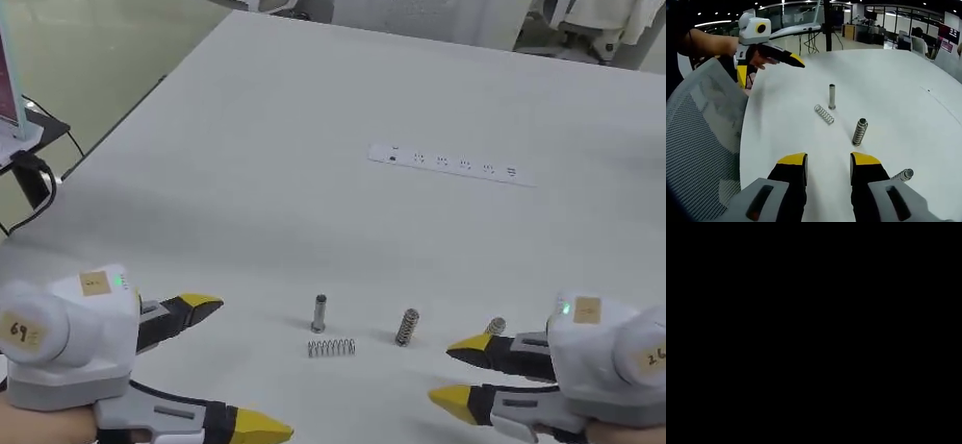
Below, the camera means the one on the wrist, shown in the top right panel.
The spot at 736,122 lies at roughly 255 millimeters from the camera.
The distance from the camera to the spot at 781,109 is 272 millimeters.
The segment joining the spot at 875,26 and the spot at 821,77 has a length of 5218 millimeters.
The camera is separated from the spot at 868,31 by 3601 millimeters.
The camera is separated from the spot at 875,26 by 3467 millimeters.
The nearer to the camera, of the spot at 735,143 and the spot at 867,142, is the spot at 867,142.
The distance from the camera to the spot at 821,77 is 370 millimeters.
